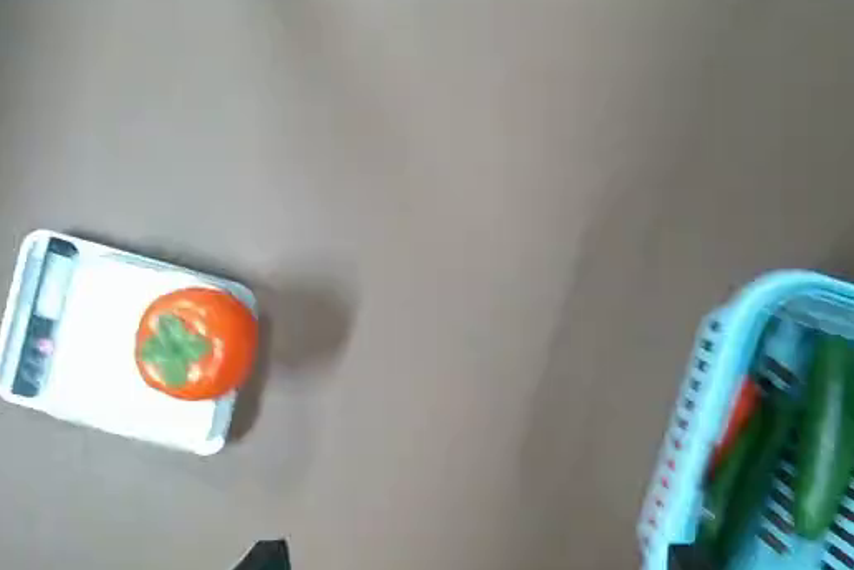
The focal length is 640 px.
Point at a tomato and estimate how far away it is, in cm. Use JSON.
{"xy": [194, 345], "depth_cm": 45.3}
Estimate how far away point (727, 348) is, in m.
0.41
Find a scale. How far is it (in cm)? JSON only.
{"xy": [85, 358], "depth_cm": 52.4}
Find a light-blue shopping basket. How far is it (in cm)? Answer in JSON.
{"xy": [853, 297], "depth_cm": 40.4}
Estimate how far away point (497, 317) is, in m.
0.55
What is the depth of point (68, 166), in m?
0.55
